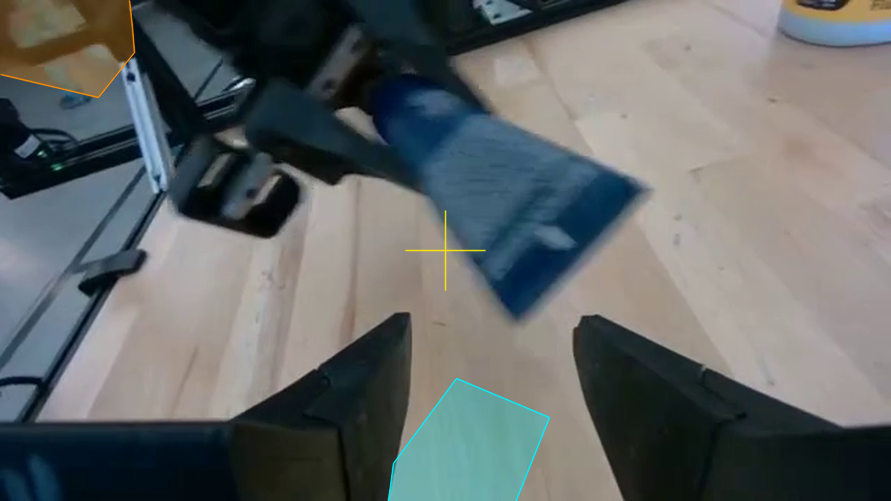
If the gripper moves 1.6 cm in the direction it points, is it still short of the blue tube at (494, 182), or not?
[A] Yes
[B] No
A
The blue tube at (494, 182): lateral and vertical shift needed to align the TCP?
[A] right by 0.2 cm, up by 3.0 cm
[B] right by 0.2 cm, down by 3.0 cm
A
